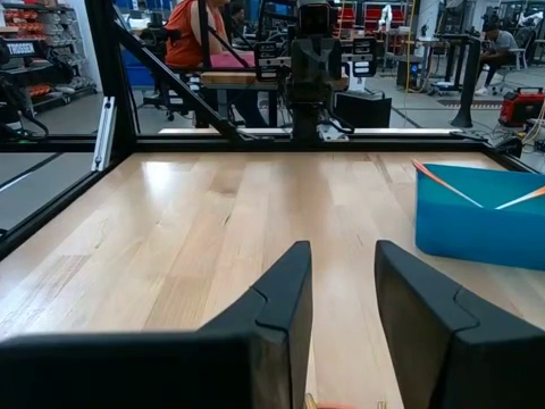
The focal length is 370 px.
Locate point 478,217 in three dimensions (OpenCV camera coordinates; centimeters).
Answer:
(21.1, 1.3, 36.1)

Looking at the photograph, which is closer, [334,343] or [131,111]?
[334,343]

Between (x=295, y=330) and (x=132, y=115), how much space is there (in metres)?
0.789

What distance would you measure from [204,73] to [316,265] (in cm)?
188.5

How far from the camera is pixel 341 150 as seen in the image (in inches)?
29.53

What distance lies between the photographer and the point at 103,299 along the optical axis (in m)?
0.360

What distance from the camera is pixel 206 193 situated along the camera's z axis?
0.577 metres

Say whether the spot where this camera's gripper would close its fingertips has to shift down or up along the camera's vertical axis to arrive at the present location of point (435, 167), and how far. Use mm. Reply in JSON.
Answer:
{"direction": "up", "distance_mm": 67}

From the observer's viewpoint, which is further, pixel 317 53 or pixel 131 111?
pixel 131 111

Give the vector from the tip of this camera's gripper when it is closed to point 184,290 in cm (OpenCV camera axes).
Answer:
(-10.4, 6.4, 25.9)

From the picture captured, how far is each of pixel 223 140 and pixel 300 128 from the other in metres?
0.162

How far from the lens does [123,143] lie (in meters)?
0.764

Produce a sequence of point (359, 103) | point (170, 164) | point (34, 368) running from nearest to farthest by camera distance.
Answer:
point (34, 368) → point (170, 164) → point (359, 103)

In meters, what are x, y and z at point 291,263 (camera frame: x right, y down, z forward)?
(0.005, 0.014, 0.091)

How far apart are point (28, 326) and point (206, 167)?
39.6cm

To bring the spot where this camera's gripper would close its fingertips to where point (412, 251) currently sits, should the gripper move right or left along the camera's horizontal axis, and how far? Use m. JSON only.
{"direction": "right", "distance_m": 0.140}

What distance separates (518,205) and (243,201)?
1.186ft

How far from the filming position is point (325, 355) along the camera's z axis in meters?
0.287

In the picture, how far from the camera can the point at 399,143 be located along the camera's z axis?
2.439 feet

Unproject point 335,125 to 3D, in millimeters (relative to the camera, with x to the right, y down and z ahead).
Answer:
(134, -167, 775)

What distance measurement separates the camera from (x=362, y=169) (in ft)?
2.141

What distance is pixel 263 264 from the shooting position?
0.400 m

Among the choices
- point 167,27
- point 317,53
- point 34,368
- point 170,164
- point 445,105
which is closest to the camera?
point 34,368

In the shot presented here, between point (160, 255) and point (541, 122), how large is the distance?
4.321m

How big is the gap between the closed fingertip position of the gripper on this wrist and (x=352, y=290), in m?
0.264

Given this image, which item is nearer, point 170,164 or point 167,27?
point 170,164

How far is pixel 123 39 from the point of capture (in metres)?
0.700
